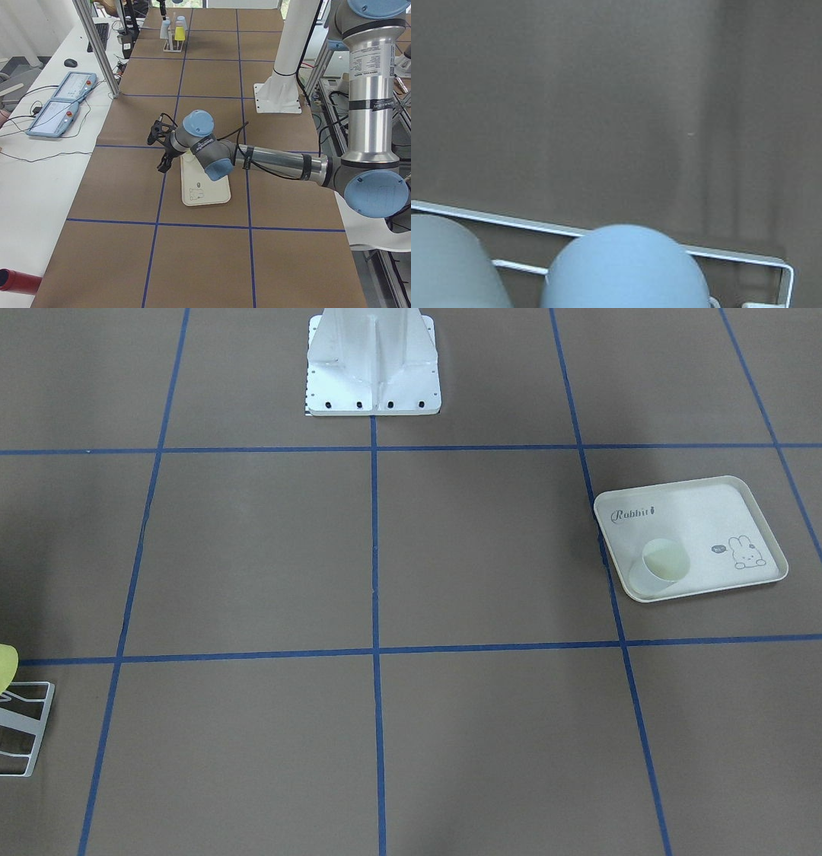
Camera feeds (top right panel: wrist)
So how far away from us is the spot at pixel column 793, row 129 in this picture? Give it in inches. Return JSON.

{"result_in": 13}

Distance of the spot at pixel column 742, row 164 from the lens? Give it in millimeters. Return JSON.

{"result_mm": 327}

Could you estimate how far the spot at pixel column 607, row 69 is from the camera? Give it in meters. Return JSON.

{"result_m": 0.32}

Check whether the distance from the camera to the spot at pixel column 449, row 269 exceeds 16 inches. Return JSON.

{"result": false}

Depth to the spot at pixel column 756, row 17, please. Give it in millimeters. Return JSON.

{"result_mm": 319}

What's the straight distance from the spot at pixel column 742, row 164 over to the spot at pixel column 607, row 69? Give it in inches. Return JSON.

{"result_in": 4}

